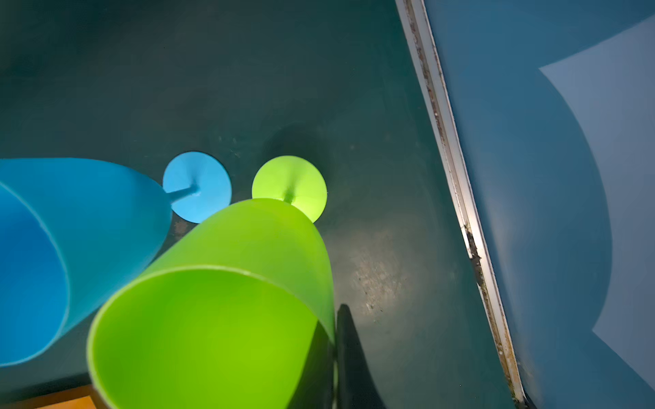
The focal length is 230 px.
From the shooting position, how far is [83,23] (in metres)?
0.22

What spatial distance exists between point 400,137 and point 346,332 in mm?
201

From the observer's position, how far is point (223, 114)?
0.24 m

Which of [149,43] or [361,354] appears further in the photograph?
[149,43]

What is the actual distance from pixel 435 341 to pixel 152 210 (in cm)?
33.1

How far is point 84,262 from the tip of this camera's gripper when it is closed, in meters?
0.10

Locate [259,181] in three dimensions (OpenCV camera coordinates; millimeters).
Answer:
(-74, -6, 240)

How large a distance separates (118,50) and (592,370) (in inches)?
22.19

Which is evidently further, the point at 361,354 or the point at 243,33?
the point at 243,33

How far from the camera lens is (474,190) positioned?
0.28 meters

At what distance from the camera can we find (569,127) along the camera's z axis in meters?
0.17

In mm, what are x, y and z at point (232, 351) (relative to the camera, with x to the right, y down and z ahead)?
(-42, 66, 99)

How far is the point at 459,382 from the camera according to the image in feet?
0.99

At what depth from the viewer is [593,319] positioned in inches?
8.31

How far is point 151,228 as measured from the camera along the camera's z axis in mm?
132

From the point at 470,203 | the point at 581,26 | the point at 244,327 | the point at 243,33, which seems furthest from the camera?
the point at 470,203

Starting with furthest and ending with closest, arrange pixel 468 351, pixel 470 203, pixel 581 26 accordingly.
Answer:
pixel 468 351, pixel 470 203, pixel 581 26

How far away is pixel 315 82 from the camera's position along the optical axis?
23.2cm

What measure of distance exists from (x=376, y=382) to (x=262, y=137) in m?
0.33

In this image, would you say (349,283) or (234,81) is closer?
(234,81)

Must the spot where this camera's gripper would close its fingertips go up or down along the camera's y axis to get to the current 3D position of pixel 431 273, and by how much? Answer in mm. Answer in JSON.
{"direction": "down", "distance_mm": 45}

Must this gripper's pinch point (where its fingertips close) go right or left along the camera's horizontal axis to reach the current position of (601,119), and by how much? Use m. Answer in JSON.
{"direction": "right", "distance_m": 0.176}

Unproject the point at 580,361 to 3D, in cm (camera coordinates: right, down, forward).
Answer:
(26.6, 17.5, 24.4)

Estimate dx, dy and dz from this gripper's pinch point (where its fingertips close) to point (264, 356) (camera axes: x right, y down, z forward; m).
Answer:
(-0.028, 0.019, 0.006)

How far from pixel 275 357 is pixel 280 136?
188 millimetres

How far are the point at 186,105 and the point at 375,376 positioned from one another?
14.95 inches

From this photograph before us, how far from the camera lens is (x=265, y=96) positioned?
23.5cm
